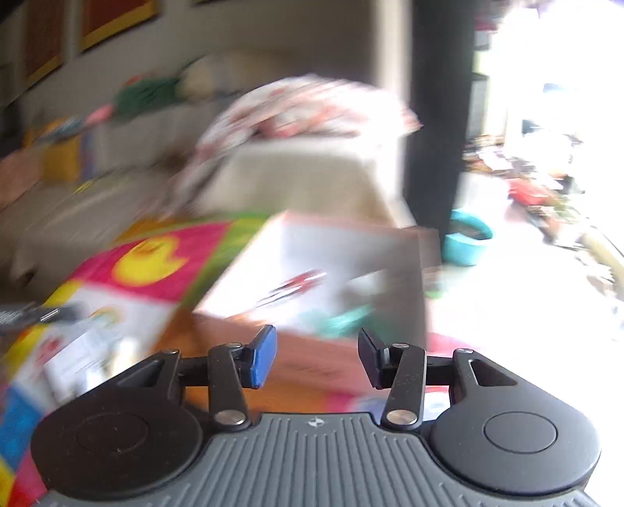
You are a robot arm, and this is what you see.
Prompt: nearer the camera? the teal basin @ (468,242) or the spot at (520,153)
Response: The teal basin @ (468,242)

Prompt: How far is the spot at (160,481) from me, looking through this camera? I need it in meters.
Response: ~0.033 m

Prompt: I need to know if the spot at (413,368) is closer than 0.2 m to the camera. Return a boolean.
Response: True

Prompt: Camera distance of the spot at (126,77)? I need it in meters.
Response: ~1.055 m

Prompt: Measure the straight-line distance from the teal basin @ (468,242) to the spot at (292,240). I need it in meters.
Response: ~1.081 m

